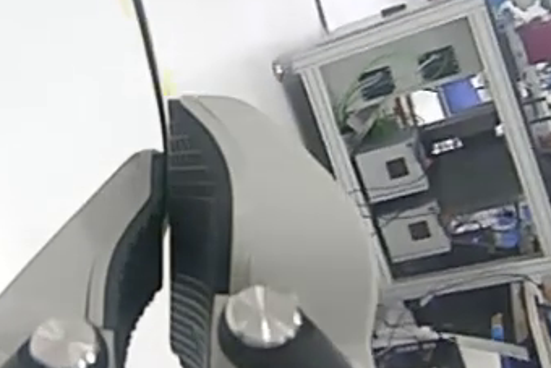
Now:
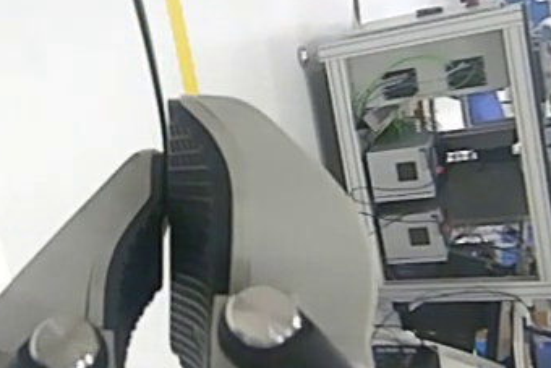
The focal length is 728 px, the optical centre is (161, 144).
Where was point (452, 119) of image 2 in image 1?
[432, 111]
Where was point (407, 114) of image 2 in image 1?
[388, 112]
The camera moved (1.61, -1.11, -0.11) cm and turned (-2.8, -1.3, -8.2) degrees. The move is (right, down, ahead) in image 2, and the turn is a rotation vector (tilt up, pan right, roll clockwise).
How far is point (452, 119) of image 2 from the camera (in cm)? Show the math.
In image 1: (432, 111)
Lens distortion: small
Without the rotation = (432, 111) rotated by (2.8, 1.3, 8.2) degrees = (456, 116)
Shift in x = 456 − 452 = 4 px, too small to triangulate
Depth by eye ≈ 343.9 cm
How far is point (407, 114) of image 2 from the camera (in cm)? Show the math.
In image 1: (388, 112)
Lens distortion: small
Without the rotation = (388, 112) rotated by (2.8, 1.3, 8.2) degrees = (412, 110)
Shift in x = 412 − 407 = 5 px, too small to triangulate
Depth by eye ≈ 330.4 cm
